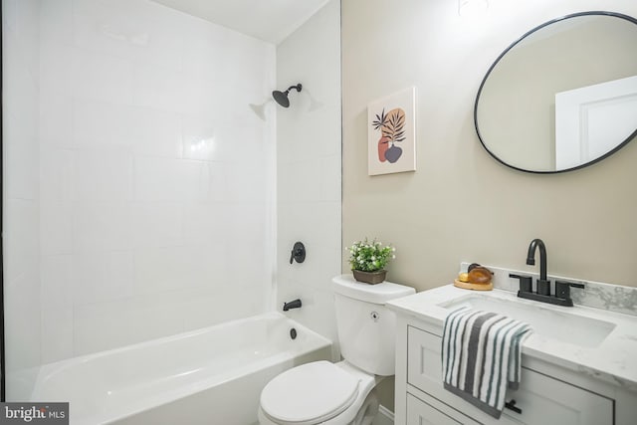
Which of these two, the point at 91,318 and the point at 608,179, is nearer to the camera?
the point at 608,179

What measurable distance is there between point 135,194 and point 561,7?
7.35ft

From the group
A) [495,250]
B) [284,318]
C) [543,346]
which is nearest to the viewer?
[543,346]

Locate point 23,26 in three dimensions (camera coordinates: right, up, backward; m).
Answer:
(-1.38, 0.87, -1.39)

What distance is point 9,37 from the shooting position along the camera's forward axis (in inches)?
47.7

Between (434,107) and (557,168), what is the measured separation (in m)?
0.57

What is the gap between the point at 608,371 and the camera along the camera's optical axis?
0.58 metres

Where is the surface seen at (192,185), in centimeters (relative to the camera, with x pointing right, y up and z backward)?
(-88, 19, -207)

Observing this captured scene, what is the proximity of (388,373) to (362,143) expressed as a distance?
3.93 feet

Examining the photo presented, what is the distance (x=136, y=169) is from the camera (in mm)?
1883

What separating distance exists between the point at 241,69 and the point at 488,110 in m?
1.81

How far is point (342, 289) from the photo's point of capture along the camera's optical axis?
57.9 inches

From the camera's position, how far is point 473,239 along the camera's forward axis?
1.25 meters

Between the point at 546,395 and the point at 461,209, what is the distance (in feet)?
2.48

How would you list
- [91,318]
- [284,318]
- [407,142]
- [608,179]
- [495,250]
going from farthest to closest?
1. [284,318]
2. [91,318]
3. [407,142]
4. [495,250]
5. [608,179]

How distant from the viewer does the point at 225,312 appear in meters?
2.22

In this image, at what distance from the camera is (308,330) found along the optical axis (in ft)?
6.77

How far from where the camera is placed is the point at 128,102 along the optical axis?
1855mm

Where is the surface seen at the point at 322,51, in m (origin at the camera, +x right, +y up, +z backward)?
(0.03, 1.08, -1.99)

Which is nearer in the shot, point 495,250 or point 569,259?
point 569,259

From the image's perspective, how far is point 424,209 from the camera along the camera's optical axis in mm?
1435

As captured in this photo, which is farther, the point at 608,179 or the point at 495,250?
the point at 495,250

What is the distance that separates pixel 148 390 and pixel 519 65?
2494 millimetres
